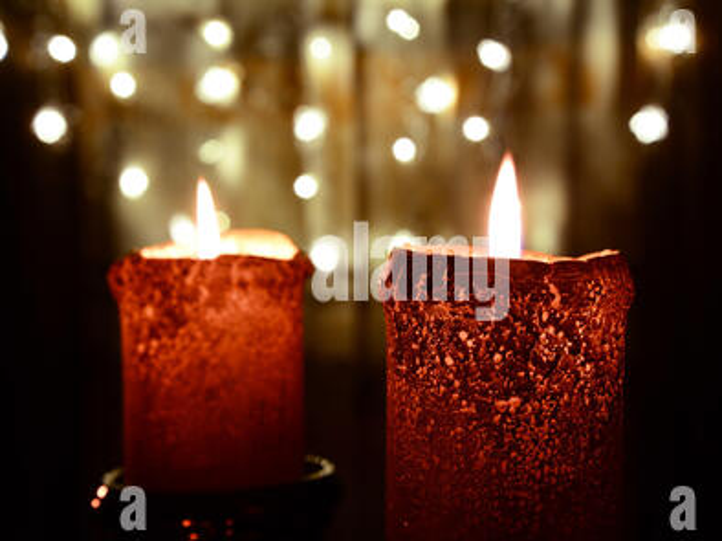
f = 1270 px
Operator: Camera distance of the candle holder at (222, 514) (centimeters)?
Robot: 42.5 centimeters
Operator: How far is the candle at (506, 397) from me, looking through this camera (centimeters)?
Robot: 36.8 centimeters
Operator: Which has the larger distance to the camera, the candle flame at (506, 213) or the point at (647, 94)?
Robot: the point at (647, 94)
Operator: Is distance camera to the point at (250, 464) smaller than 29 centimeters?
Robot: no
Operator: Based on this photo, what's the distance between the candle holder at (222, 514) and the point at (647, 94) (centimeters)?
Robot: 32.0 centimeters
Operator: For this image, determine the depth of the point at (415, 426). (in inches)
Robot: 15.0 inches
